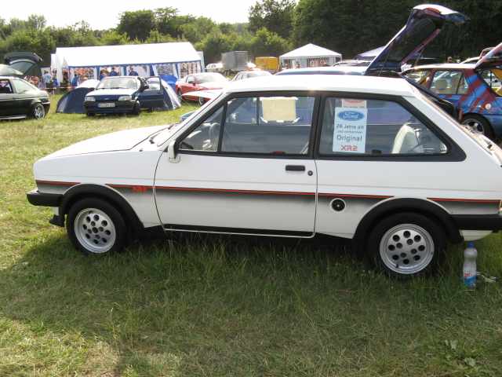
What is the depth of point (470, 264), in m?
3.955
